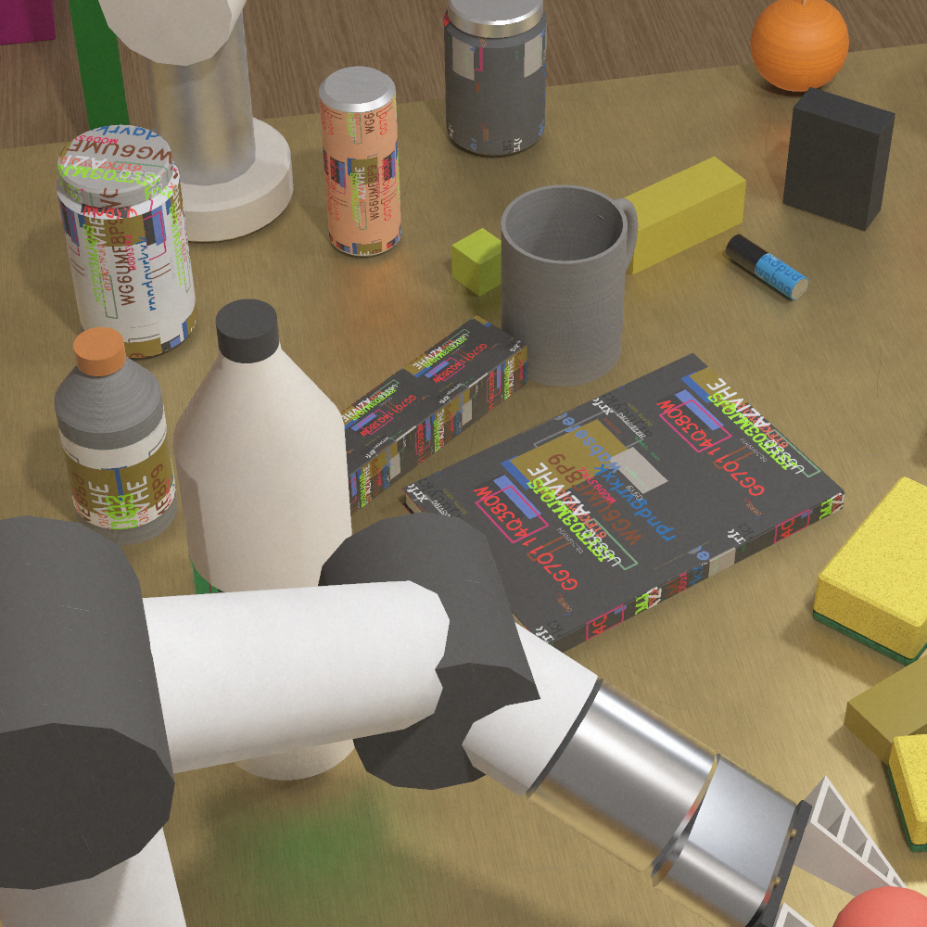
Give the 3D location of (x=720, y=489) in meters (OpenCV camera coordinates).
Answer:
(0.164, 0.017, 1.396)

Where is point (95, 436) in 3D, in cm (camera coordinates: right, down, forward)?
(-22.2, -1.6, 132.2)

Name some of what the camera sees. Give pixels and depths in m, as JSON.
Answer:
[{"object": "sponge", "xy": [882, 577], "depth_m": 1.309}]

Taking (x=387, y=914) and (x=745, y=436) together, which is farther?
(x=745, y=436)

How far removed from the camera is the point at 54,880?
2.384ft

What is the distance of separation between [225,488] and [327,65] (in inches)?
94.08

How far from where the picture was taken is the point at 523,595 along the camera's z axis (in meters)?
1.334

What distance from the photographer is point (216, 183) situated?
1.597 meters

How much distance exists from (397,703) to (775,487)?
55.2 cm

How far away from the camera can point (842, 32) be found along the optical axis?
1.693 meters

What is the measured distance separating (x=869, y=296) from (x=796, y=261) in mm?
61

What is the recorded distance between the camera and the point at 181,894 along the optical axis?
1.202m

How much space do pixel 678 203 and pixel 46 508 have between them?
49.9cm

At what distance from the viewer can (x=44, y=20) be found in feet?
11.243

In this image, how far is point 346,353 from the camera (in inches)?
59.72

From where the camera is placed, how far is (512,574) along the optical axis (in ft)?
4.419

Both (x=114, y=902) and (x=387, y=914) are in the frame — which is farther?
(x=387, y=914)

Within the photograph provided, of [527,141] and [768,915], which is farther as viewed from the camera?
[527,141]
